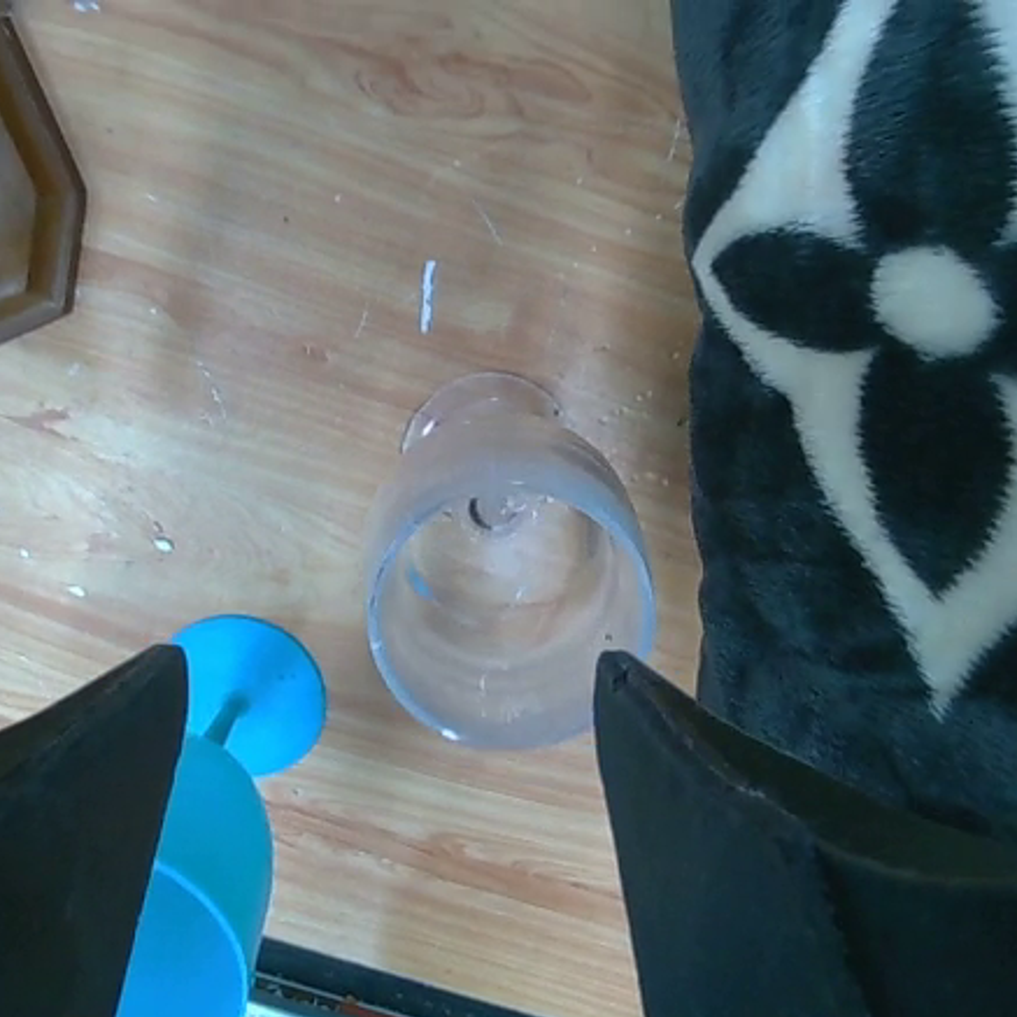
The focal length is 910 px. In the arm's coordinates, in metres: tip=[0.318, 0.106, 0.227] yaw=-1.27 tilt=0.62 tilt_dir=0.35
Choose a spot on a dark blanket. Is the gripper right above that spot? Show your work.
Dark blanket: at (932, 203)
Going straight down, the gripper lands at: (399, 604)
Gap right in the image ≈ 0.090 m
Gap up in the image ≈ 0.077 m
Image right, in the arm's axes = (cos(yaw), sin(yaw)) = (cos(-1.27), sin(-1.27)) = (0.296, -0.955)
Image up, in the arm's axes = (-sin(yaw), cos(yaw)) = (0.955, 0.296)
Move = gap right × image right + gap up × image up = 0.090 × (0.296, -0.955) + 0.077 × (0.955, 0.296) = (0.100, -0.063) m
New position = tip + move = (0.318, 0.106) + (0.100, -0.063) = (0.418, 0.043) m
Distance to move = √(0.100² + (-0.063)²) = 0.118 m
Lined up (within 0.02 m)? 0.118 ≥ 0.02, so no
